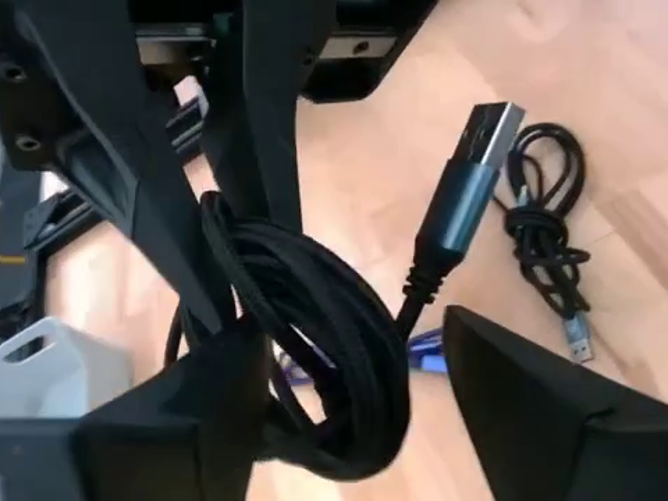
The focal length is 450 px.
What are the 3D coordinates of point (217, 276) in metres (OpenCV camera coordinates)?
(-0.027, 0.006, 0.104)

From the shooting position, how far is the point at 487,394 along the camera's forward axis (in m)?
0.084

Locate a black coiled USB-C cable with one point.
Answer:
(320, 347)

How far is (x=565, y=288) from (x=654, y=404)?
23.2 centimetres

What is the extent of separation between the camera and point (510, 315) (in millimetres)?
303

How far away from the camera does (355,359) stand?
93 mm

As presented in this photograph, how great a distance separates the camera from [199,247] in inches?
4.06

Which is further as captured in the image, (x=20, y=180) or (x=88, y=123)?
(x=20, y=180)

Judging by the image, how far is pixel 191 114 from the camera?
1.738 feet

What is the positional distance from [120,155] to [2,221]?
296.5 centimetres

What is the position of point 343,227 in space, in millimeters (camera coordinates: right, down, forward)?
(7, -20, 390)

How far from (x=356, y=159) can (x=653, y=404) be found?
0.369m

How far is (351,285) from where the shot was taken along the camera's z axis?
9.6 cm

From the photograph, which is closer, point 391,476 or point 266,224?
point 266,224

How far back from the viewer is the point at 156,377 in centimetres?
6.8

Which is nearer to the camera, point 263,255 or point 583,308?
point 263,255

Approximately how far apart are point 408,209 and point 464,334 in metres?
0.284

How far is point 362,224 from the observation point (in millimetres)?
383
